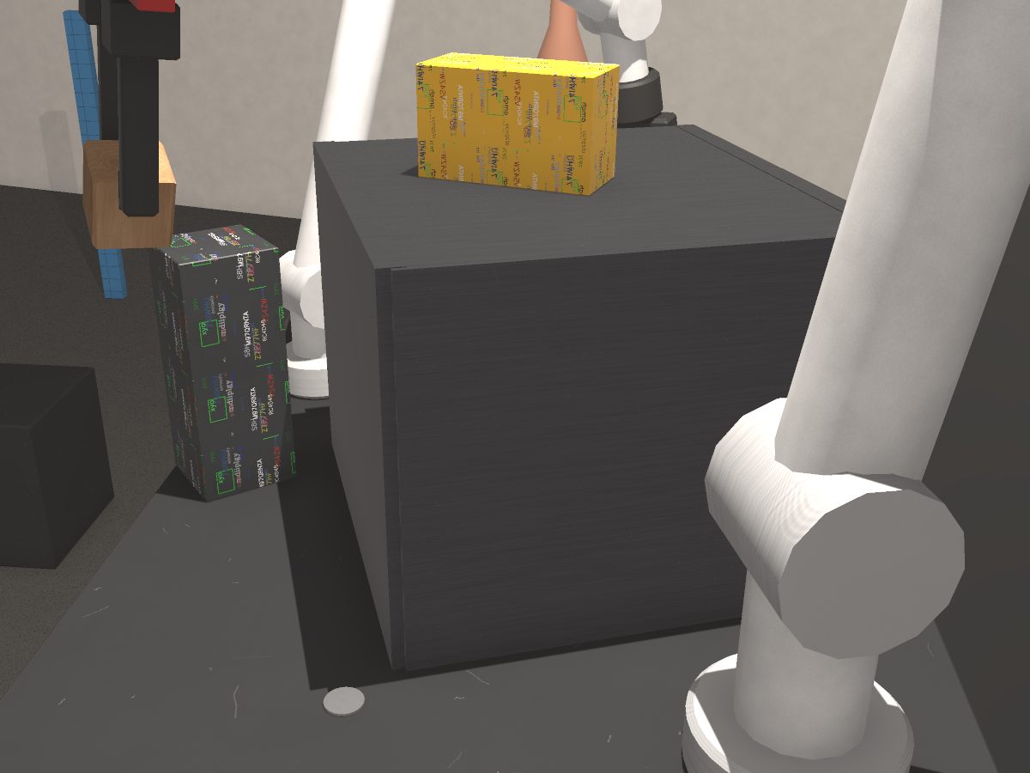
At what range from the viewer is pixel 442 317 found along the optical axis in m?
0.604

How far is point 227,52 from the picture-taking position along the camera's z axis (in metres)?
4.571

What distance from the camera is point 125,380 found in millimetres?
3240

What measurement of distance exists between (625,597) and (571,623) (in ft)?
0.125

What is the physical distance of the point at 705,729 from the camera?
597 millimetres

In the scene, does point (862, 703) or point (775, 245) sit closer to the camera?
point (862, 703)

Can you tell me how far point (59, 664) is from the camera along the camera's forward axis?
2.280ft

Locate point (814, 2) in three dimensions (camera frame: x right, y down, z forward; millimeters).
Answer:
(1003, -1285, 3778)

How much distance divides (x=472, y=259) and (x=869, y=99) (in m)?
3.579

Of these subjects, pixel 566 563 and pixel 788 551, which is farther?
pixel 566 563

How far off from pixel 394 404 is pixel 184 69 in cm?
444.5

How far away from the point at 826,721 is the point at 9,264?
4177 millimetres

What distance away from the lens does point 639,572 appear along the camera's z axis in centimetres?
70.9

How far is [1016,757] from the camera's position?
3.208 ft

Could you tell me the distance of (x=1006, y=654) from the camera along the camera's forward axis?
101.2 centimetres

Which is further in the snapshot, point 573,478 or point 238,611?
point 238,611

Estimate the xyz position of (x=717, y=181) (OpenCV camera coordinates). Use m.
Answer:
(0.136, -0.138, 0.762)
